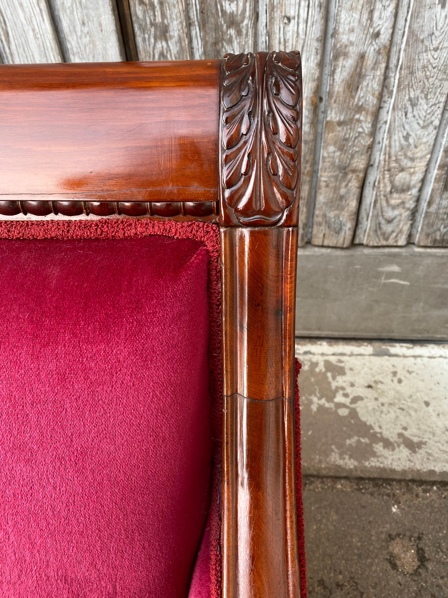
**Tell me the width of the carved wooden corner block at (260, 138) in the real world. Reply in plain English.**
2.4in or so.

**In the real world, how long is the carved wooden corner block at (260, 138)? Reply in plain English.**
I'd say 5.1in.

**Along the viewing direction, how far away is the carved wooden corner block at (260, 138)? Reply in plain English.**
13.9in.

